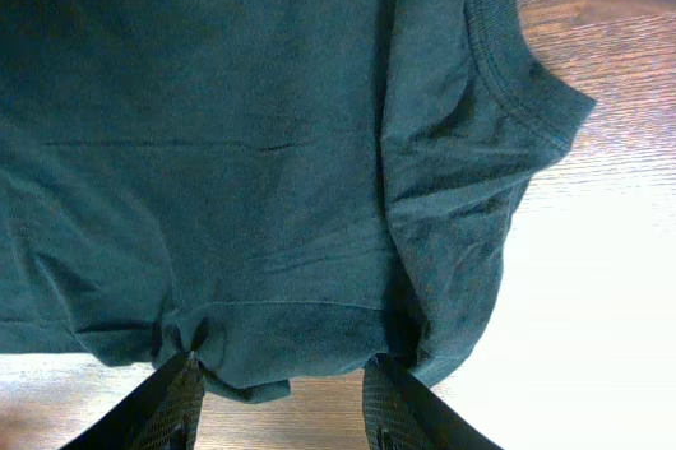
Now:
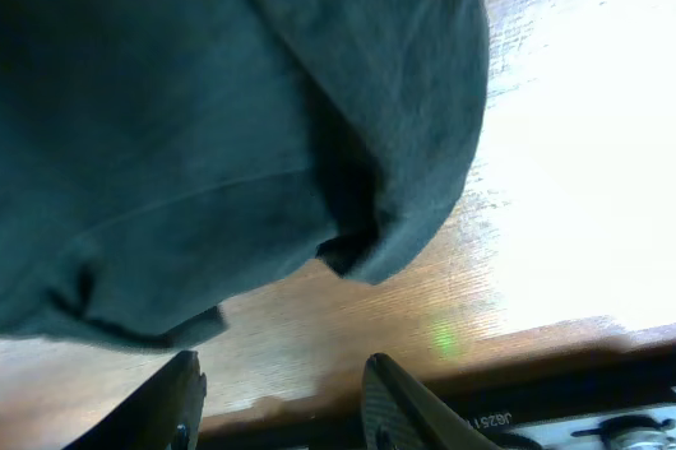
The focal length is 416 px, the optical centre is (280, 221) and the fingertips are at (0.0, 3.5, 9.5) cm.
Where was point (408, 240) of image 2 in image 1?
[433, 372]
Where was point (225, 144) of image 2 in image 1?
[334, 279]
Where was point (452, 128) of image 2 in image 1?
[472, 315]
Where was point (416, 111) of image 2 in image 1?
[455, 301]
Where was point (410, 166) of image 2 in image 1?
[446, 329]
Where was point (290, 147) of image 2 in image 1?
[371, 293]
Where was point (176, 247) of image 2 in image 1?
[281, 331]
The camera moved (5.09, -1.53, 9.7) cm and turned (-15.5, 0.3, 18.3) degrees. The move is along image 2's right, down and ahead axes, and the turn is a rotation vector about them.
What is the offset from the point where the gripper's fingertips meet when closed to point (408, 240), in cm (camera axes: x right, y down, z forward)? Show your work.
Match in image 1: (433, 372)
Lens distortion: small
Corrected for the turn = (433, 372) rotated by (15.5, -0.3, -18.3) degrees = (445, 203)
Parallax in x = 445 - 408 = 37 px
Pixels from centre = 445 - 280 = 165 px
Depth = (focal length · move right - pixels from centre · move ahead) / parallax = (416 · 5.09 - 165 · 9.7) / 37 = (2117.44 - 1600.5) / 37 = 516.94 / 37 = 14.0 cm
Right of the camera = (x - centre x) · depth / focal length = (408 - 280) · 14.0 / 416 = 4.3 cm
Down from the camera = (y - centre y) · depth / focal length = (240 - 221) · 14.0 / 416 = 0.6 cm
Offset = (right, down, depth) - fingertips = (4.3, 0.6, 14.0) - (0.0, 3.5, 9.5) = (4.3, -2.9, 4.5) cm
Between the fingers? no
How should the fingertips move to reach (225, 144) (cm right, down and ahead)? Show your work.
Match in image 1: (334, 279)
Lens distortion: small
Corrected for the turn = (334, 279) rotated by (15.5, -0.3, -18.3) degrees = (330, 148)
Parallax in x = 330 - 225 = 105 px
Pixels from centre = 330 - 280 = 50 px
Depth = (focal length · move right - pixels from centre · move ahead) / parallax = (416 · 5.09 - 50 · 9.7) / 105 = (2117.44 - 485) / 105 = 1632.44 / 105 = 15.5 cm
Right of the camera = (x - centre x) · depth / focal length = (225 - 280) · 15.5 / 416 = -2.0 cm
Down from the camera = (y - centre y) · depth / focal length = (144 - 221) · 15.5 / 416 = -2.9 cm
Offset = (right, down, depth) - fingertips = (-2.0, -2.9, 15.5) - (0.0, 3.5, 9.5) = (-2.0, -6.4, 6.0) cm
Between the fingers? no
